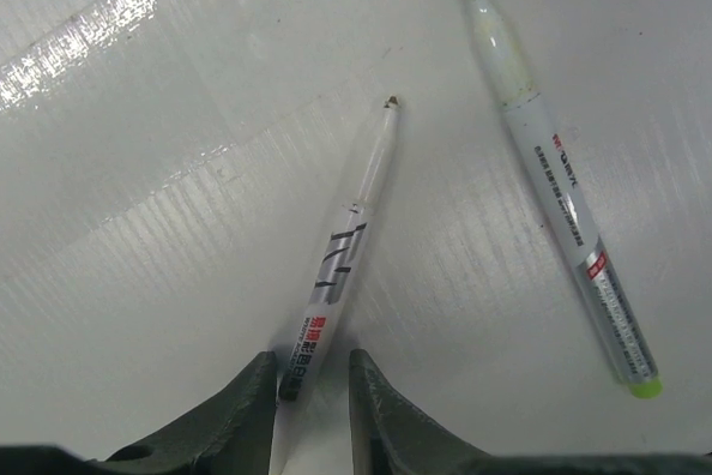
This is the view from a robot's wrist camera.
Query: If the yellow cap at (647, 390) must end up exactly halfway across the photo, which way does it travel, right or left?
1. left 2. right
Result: 1. left
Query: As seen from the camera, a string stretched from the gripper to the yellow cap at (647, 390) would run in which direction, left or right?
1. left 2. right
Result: 2. right
